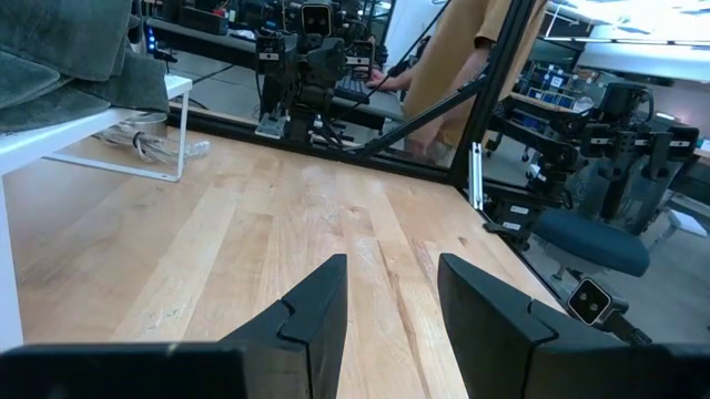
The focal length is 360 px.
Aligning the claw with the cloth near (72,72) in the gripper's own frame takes 7.7 in left and 2.2 in up.
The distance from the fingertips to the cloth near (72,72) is 9.9 in.
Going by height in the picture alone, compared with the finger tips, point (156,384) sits lower.
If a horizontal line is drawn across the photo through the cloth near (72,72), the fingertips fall below it.
